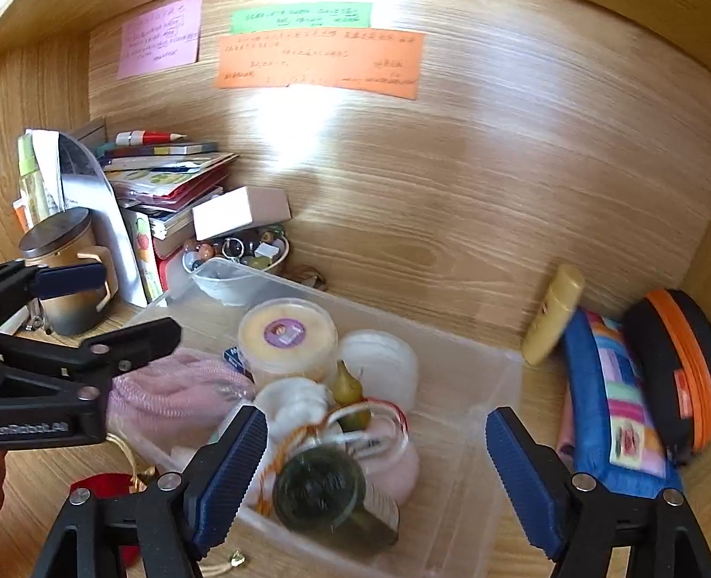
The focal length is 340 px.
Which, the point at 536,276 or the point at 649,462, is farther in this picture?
the point at 536,276

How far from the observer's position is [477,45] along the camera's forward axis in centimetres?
21.9

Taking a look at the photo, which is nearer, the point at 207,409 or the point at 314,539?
the point at 314,539

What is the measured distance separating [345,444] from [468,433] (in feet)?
0.46

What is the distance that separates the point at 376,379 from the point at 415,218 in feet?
0.57

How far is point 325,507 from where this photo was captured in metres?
0.11

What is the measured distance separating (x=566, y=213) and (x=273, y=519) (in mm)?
324

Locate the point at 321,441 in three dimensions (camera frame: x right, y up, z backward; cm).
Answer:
(-1.6, -6.6, -13.9)

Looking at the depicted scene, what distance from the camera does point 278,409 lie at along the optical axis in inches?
6.37

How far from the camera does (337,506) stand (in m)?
0.11

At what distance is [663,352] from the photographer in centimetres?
18.3

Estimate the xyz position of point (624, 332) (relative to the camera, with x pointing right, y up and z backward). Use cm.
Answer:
(25.9, -3.5, -25.5)

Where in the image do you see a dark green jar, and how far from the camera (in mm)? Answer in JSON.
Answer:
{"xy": [325, 492], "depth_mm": 114}

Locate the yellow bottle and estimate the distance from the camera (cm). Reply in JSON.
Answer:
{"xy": [552, 317], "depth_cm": 27.4}

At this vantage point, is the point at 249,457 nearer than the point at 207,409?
Yes

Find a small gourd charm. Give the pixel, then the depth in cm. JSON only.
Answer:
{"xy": [350, 386], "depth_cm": 17.9}

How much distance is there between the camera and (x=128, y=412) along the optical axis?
0.15 m

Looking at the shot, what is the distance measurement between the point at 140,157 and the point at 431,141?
0.30m

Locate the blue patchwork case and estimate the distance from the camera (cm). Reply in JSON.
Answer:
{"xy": [619, 400], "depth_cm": 19.0}

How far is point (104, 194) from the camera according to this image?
24.9 centimetres

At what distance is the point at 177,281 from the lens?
0.33m
